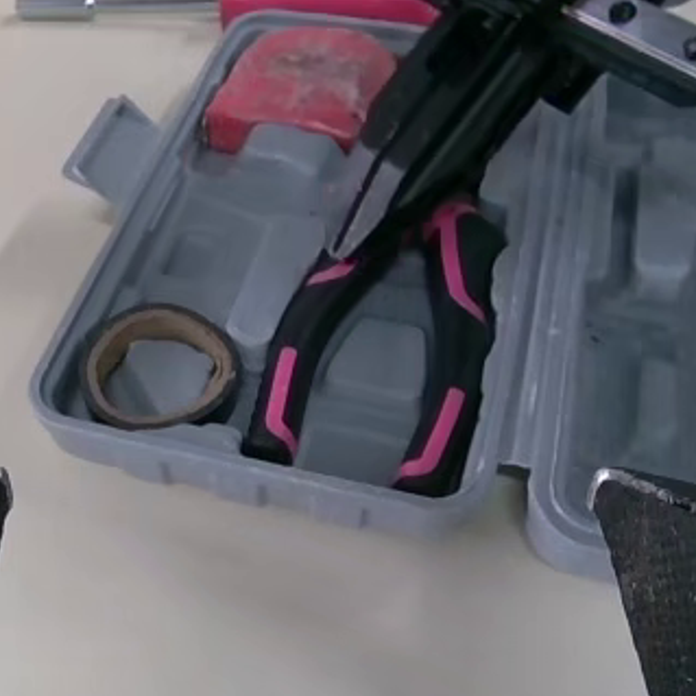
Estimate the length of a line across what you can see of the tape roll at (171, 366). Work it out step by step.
True span ≈ 4.2 cm
Opposite edges: (84, 366), (238, 366)
Apparent span = 238 − 84 = 154 px
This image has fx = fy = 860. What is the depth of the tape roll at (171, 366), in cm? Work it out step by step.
Distance = focal length × true span ÷ apparent span = 860 × 4.2 ÷ 154 = 23.5 cm
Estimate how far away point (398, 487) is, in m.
0.21
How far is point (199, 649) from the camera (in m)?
0.20
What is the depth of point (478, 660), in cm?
19.5
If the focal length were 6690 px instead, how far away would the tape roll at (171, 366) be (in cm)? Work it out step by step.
Distance = focal length × true span ÷ apparent span = 6690 × 4.2 ÷ 154 = 182.5 cm
